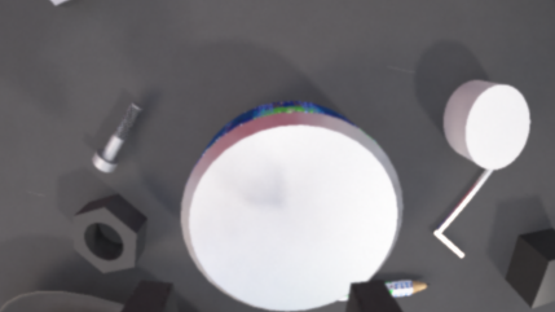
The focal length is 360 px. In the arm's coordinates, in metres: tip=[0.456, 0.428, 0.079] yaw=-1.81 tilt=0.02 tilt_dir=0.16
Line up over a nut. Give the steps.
Nut: at (101, 245)
Where the gripper would land: (262, 250)
Gap right in the picture ≈ -0.080 m
Gap up in the picture ≈ -0.018 m
Picture right, in the arm's axes = (cos(yaw), sin(yaw)) = (cos(-1.81), sin(-1.81)) = (-0.237, -0.972)
Picture up, in the arm's axes = (-sin(yaw), cos(yaw)) = (0.972, -0.237)
Move = gap right × picture right + gap up × picture up = -0.080 × (-0.237, -0.972) + (-0.018) × (0.972, -0.237) = (0.001, 0.082) m
Target = tip + move = (0.456, 0.428) + (0.001, 0.082) = (0.457, 0.510) m
Length of the move = √(0.001² + 0.082²) = 0.082 m
Already lined up (within 0.02 m)? 0.082 ≥ 0.02, so no
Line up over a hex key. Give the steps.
Hex key: at (456, 211)
Where the gripper would land: (262, 250)
Gap right in the picture ≈ 0.097 m
Gap up in the picture ≈ -0.003 m
Picture right, in the arm's axes = (cos(yaw), sin(yaw)) = (cos(-1.81), sin(-1.81)) = (-0.237, -0.972)
Picture up, in the arm's axes = (-sin(yaw), cos(yaw)) = (0.972, -0.237)
Move = gap right × picture right + gap up × picture up = 0.097 × (-0.237, -0.972) + (-0.003) × (0.972, -0.237) = (-0.026, -0.094) m
Target = tip + move = (0.456, 0.428) + (-0.026, -0.094) = (0.430, 0.334) m
Length of the move = √((-0.026)² + (-0.094)²) = 0.098 m
Already lined up (within 0.02 m)? 0.098 ≥ 0.02, so no
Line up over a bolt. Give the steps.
Bolt: at (108, 154)
Where the gripper would land: (262, 250)
Gap right in the picture ≈ -0.069 m
Gap up in the picture ≈ 0.030 m
Picture right, in the arm's axes = (cos(yaw), sin(yaw)) = (cos(-1.81), sin(-1.81)) = (-0.237, -0.972)
Picture up, in the arm's axes = (-sin(yaw), cos(yaw)) = (0.972, -0.237)
Move = gap right × picture right + gap up × picture up = -0.069 × (-0.237, -0.972) + 0.030 × (0.972, -0.237) = (0.046, 0.060) m
Target = tip + move = (0.456, 0.428) + (0.046, 0.060) = (0.502, 0.488) m
Length of the move = √(0.046² + 0.060²) = 0.076 m
Already lined up (within 0.02 m)? 0.076 ≥ 0.02, so no
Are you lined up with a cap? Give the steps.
Cap: at (487, 123)
Where the gripper would land: (262, 250)
Gap right in the picture ≈ 0.095 m
Gap up in the picture ≈ 0.046 m
Picture right, in the arm's axes = (cos(yaw), sin(yaw)) = (cos(-1.81), sin(-1.81)) = (-0.237, -0.972)
Picture up, in the arm's axes = (-sin(yaw), cos(yaw)) = (0.972, -0.237)
Move = gap right × picture right + gap up × picture up = 0.095 × (-0.237, -0.972) + 0.046 × (0.972, -0.237) = (0.022, -0.103) m
Target = tip + move = (0.456, 0.428) + (0.022, -0.103) = (0.478, 0.325) m
Length of the move = √(0.022² + (-0.103)²) = 0.105 m
Lined up (within 0.02 m)? 0.105 ≥ 0.02, so no
